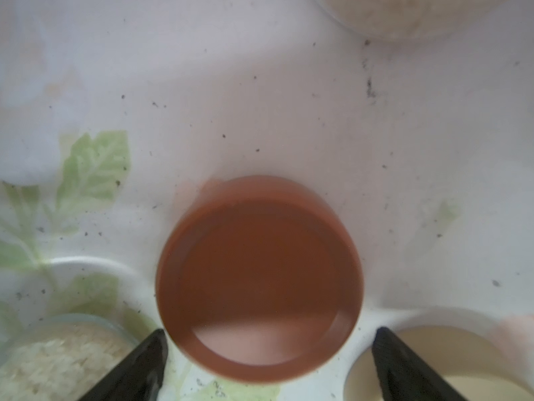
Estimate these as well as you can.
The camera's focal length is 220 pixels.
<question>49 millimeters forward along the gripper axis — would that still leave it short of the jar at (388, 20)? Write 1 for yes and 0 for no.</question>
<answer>0</answer>
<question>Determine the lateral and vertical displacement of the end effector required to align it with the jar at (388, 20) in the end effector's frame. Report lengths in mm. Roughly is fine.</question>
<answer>right 42 millimeters and up 109 millimeters</answer>
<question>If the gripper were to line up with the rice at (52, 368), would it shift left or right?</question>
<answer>left</answer>
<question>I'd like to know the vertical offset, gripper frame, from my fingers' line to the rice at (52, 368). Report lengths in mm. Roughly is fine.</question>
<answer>down 16 millimeters</answer>
